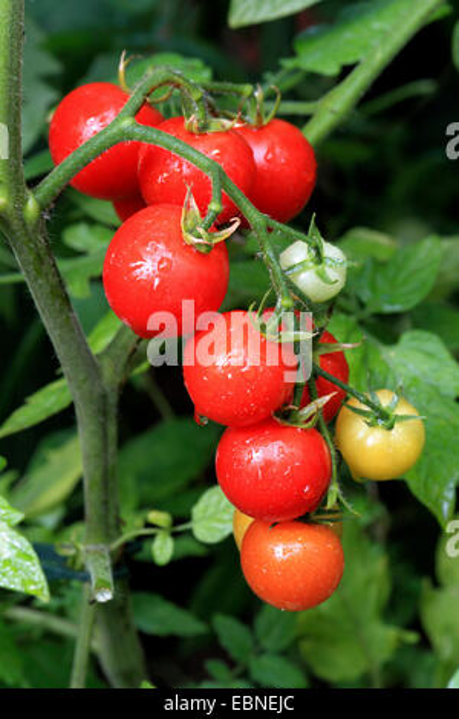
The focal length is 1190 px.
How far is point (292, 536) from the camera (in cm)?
34.1
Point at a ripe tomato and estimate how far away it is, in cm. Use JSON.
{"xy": [161, 271], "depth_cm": 31.7}
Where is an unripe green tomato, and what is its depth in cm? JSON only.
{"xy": [315, 270], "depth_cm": 33.2}
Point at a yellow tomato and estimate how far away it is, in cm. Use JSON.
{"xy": [380, 441], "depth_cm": 34.5}
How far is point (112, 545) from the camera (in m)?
0.428
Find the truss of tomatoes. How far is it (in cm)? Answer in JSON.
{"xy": [233, 377], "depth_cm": 31.8}
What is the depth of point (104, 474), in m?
0.416
